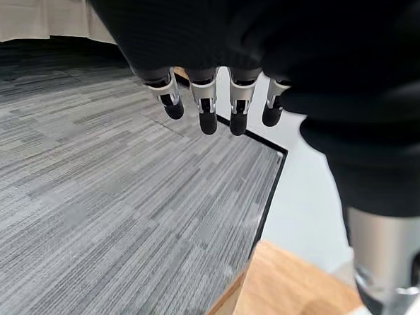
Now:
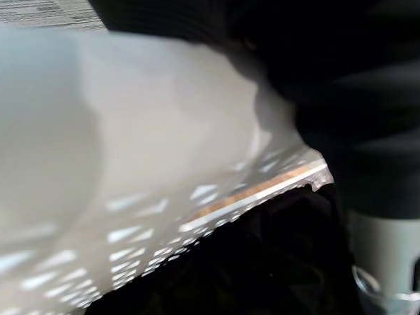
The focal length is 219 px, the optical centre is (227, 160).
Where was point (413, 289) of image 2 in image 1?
on the gripper
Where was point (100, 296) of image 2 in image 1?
out of view
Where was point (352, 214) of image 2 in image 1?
on the gripper
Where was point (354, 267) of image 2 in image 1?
on the gripper
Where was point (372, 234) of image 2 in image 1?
on the gripper
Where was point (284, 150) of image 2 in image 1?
out of view
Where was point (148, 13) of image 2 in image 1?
on the gripper
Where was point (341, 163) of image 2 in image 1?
on the gripper
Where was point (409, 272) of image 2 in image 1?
on the gripper
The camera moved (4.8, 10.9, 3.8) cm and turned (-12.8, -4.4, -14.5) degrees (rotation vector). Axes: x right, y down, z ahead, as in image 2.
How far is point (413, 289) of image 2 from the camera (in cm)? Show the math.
Same point in image 1: it moves with the camera, so can't triangulate
Depth by eye ≈ 7.0 cm
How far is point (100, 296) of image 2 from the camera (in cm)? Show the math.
Same point in image 1: out of view, so can't triangulate
Depth by eye ≈ 11.1 cm
